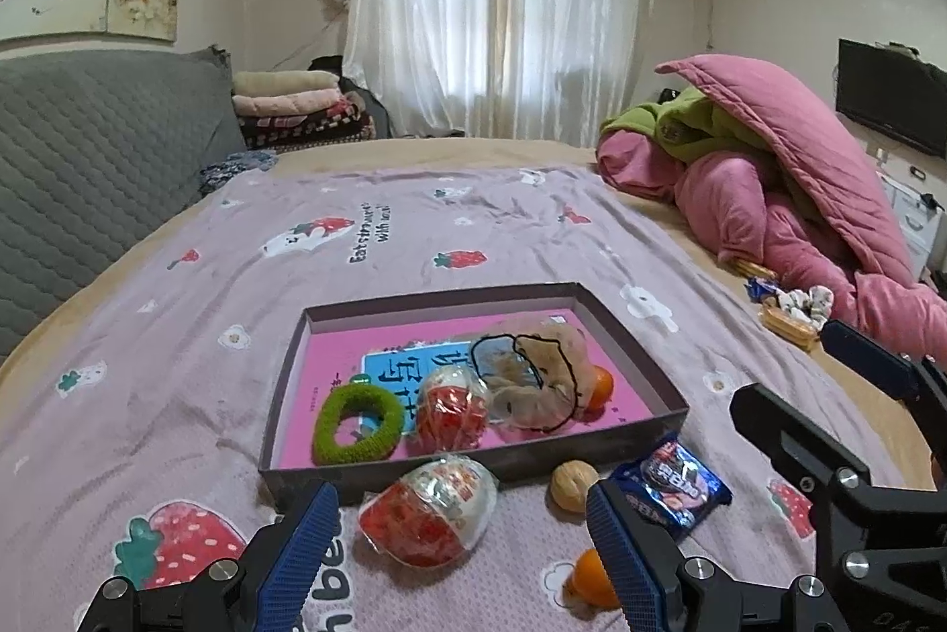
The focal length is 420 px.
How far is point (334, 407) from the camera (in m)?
0.296
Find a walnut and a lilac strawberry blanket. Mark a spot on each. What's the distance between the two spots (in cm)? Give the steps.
Walnut: at (575, 486), depth ≈ 24.5 cm
Lilac strawberry blanket: at (406, 217), depth ≈ 68.2 cm
Gap in the image plane ≈ 38.4 cm
Depth gap = 68.2 − 24.5 = 43.7 cm
Total distance = √(gap in the image plane² + depth gap²) = √(38.4² + 43.7²) = 58.2 cm
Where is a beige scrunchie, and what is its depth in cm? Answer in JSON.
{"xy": [543, 379], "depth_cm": 29.1}
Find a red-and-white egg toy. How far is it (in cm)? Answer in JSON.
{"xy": [451, 409], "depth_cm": 25.8}
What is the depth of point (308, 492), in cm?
10.2
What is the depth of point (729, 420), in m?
0.320
